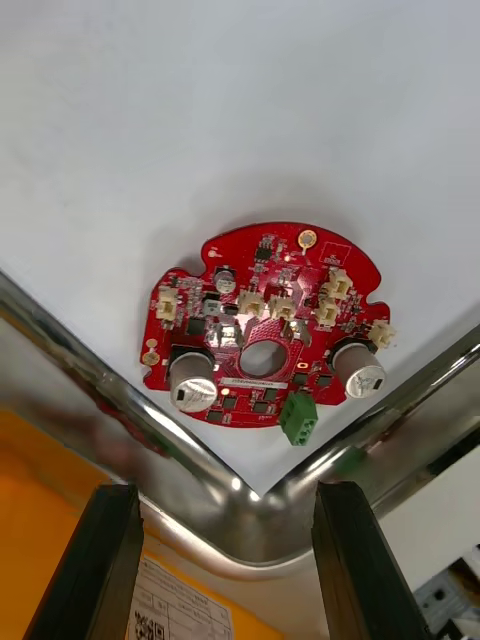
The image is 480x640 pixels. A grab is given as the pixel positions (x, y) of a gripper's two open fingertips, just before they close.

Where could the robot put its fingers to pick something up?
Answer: [[167, 398], [308, 194]]

